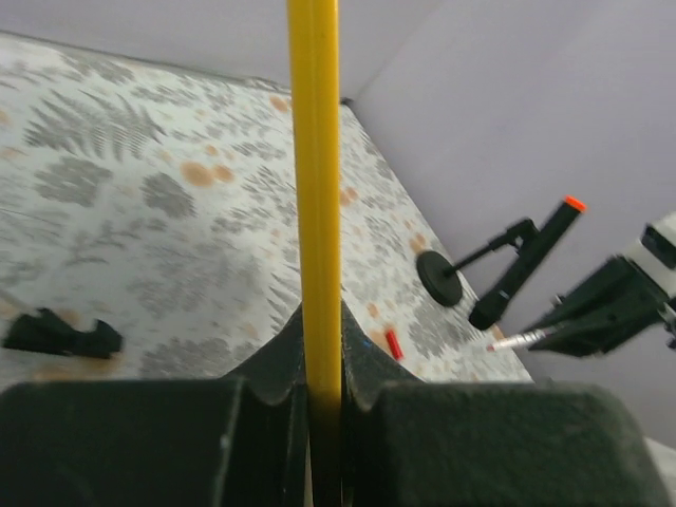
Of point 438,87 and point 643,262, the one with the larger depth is point 438,87.
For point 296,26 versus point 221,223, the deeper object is point 221,223.
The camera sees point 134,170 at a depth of 439 millimeters.
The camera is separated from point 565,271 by 777 millimeters.
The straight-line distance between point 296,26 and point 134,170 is 440 millimeters.
